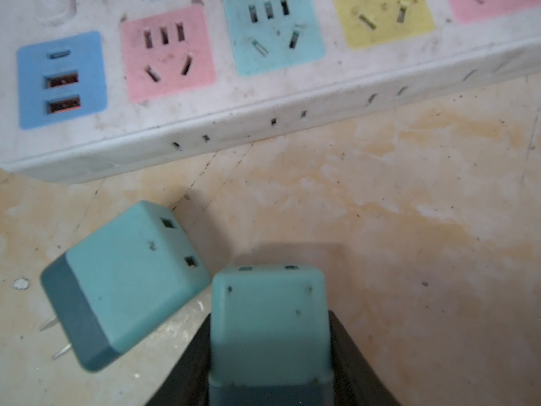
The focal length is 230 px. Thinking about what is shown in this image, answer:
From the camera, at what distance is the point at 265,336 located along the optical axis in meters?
0.072

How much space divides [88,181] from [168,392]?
0.099m

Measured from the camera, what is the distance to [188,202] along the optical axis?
0.356 ft

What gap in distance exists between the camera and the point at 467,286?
0.101m

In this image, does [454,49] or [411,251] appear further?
[411,251]

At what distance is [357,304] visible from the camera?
101 mm

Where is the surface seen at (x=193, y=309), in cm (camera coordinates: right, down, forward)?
(-3.4, 4.5, 10.2)

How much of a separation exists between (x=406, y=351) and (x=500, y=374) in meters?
0.039

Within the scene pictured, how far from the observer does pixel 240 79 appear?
8.4cm

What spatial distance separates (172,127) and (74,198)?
2.79 inches

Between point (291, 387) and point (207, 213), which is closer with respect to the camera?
point (291, 387)

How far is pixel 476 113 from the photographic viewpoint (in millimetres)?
110

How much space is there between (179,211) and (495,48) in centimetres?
14.1

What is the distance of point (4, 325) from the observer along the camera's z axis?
104mm

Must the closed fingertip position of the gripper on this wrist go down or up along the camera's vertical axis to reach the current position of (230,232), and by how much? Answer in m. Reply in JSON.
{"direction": "up", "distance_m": 0.036}

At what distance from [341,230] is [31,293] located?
0.482ft

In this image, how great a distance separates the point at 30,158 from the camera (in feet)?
0.272

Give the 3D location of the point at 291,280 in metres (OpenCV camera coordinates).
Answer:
(0.007, 0.024, 0.076)

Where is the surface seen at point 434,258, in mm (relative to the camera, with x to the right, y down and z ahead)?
(73, 23, 103)

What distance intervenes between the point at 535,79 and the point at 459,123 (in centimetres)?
4.5

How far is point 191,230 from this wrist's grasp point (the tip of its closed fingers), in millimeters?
52

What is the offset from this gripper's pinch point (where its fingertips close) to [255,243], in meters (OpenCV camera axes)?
(-0.005, -0.031, 0.010)

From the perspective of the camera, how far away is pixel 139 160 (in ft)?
0.330

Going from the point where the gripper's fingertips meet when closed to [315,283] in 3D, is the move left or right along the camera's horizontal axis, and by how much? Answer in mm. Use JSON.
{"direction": "right", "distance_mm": 17}
